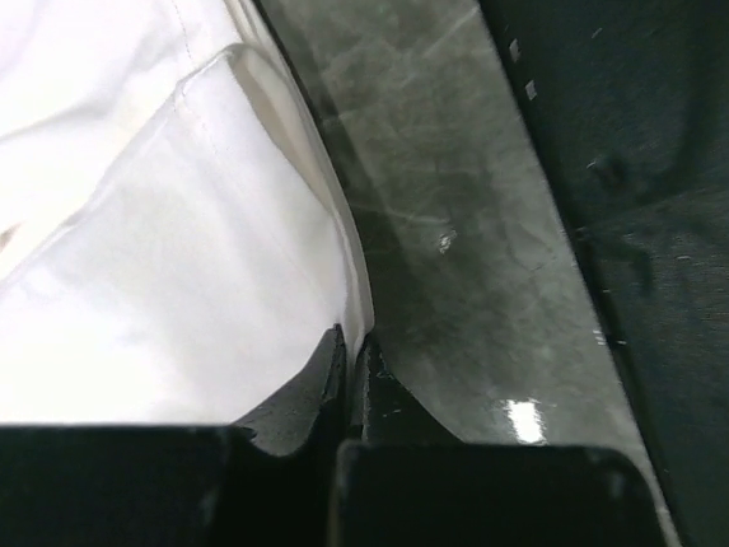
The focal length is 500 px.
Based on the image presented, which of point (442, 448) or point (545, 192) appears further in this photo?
point (545, 192)

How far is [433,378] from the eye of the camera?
161mm

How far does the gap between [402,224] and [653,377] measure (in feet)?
0.276

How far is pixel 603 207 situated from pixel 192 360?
15.3 cm

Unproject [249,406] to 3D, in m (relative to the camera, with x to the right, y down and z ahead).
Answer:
(-0.044, 0.051, 0.189)

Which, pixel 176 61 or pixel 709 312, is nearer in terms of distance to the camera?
pixel 709 312

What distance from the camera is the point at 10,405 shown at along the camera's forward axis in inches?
9.19

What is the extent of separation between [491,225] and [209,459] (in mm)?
124

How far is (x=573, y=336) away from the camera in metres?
0.143

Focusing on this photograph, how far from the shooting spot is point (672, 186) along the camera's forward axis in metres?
0.124

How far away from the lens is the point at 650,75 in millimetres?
120

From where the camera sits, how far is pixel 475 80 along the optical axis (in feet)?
0.452

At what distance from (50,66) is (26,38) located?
1.4 centimetres

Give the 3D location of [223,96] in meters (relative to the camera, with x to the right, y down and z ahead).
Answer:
(-0.044, -0.055, 0.157)

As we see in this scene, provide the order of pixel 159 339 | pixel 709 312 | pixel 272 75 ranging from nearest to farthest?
pixel 709 312 → pixel 272 75 → pixel 159 339

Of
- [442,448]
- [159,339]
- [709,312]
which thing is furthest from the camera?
[159,339]

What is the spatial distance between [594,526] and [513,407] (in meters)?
0.131

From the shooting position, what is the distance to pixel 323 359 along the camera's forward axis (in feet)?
0.387

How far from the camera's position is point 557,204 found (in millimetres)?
136

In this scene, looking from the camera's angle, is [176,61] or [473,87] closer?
[473,87]

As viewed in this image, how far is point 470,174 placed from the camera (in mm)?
144

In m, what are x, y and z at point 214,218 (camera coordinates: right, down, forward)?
(-0.051, -0.019, 0.172)

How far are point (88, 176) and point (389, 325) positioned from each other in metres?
0.124
